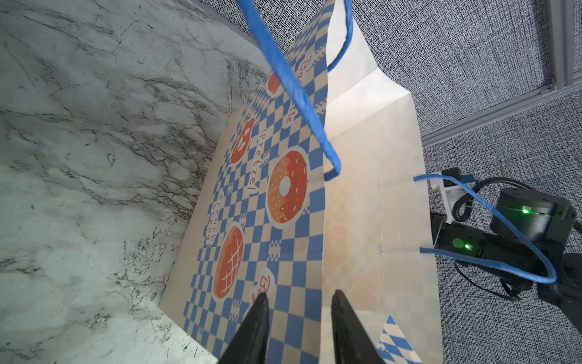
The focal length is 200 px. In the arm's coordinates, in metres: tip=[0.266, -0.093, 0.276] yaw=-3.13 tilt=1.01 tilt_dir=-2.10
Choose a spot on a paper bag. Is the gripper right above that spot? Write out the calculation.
Paper bag: pixel (284, 188)
Where the gripper would land: (296, 297)
Gap right in the image ~ 0.005 m (measured in the arm's xy plane; from this camera angle, the point appears left of the landing spot)
Gap up in the image ~ 0.056 m
Image right, in the arm's axes = (cos(yaw), sin(yaw)) = (cos(-3.13), sin(-3.13)) = (-1.000, -0.012)
Image up, in the arm's axes = (-sin(yaw), cos(yaw)) = (0.012, -1.000)
Move = gap right * image right + gap up * image up = 0.005 * (-1.000, -0.012) + 0.056 * (0.012, -1.000) = (-0.004, -0.056) m
Goal = tip + move = (0.266, -0.093) + (-0.004, -0.056) = (0.262, -0.149) m
Length of the move = sqrt((-0.004)**2 + (-0.056)**2) = 0.056 m
Lined up (within 0.02 m)? 0.056 >= 0.02, so no
